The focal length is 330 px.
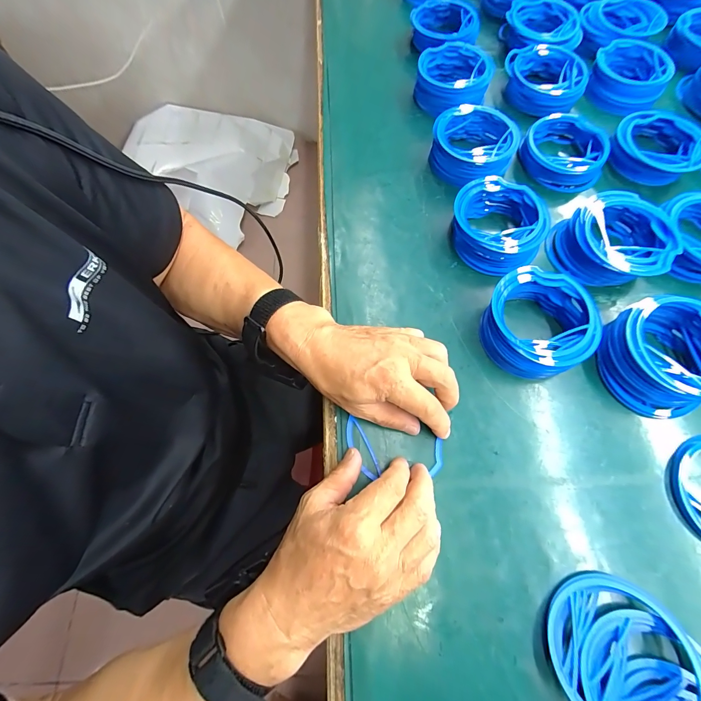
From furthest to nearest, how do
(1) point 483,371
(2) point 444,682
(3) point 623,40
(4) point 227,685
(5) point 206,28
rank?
(5) point 206,28 → (3) point 623,40 → (1) point 483,371 → (2) point 444,682 → (4) point 227,685

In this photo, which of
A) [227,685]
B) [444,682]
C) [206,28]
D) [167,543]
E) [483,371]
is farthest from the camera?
[206,28]

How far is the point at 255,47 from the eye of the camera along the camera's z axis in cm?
120.9

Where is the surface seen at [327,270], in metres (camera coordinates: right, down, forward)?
(-0.026, -0.091, 0.376)

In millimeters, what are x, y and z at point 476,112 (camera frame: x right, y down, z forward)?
(157, -296, 409)

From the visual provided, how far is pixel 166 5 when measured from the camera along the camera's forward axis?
1068mm

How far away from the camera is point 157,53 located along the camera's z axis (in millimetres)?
1165

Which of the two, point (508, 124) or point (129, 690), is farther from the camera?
point (508, 124)

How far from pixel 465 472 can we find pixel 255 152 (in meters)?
1.420

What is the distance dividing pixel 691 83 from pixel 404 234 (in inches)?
19.28

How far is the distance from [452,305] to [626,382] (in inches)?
6.93

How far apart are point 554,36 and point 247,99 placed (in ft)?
4.178

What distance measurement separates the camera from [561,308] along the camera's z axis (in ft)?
1.099

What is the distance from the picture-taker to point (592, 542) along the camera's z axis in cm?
27.4

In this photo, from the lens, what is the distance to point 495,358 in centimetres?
33.1

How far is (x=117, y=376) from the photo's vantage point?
9.15 inches

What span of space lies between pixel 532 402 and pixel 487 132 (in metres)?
0.344

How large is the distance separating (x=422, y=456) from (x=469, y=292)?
0.185 m

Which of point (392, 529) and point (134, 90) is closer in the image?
point (392, 529)

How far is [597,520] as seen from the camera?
0.281m

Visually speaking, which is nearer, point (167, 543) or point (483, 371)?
point (483, 371)

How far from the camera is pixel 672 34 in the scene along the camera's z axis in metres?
0.487

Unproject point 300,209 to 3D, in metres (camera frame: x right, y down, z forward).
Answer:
(-0.212, -0.595, 1.386)
